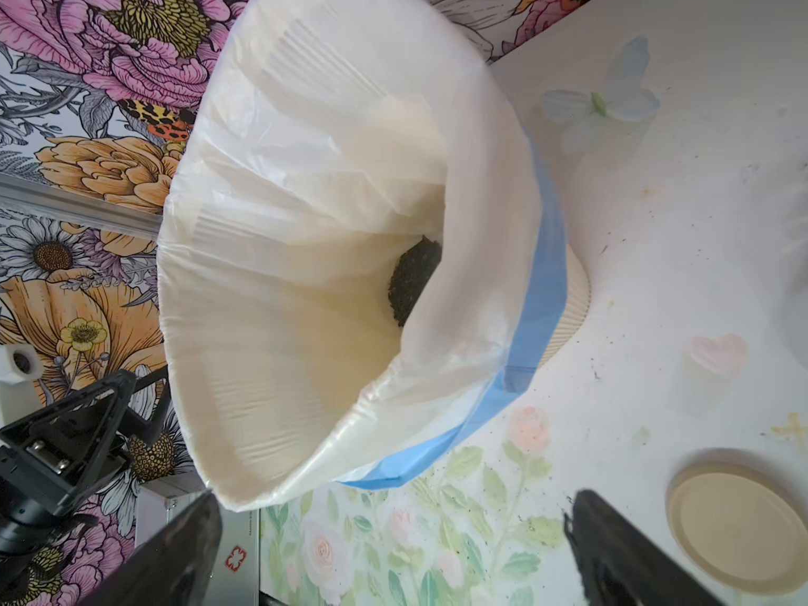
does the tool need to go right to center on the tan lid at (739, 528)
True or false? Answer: True
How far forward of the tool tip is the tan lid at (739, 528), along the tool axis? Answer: 110 mm
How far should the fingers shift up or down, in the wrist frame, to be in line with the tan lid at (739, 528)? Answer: Down: 175 mm
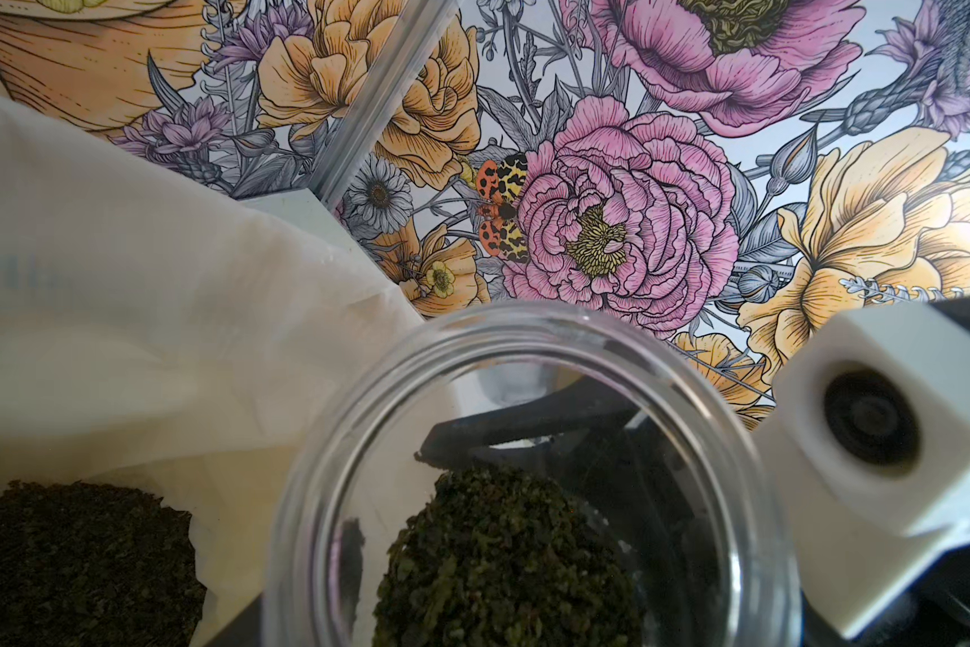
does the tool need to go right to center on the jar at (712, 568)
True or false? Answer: True
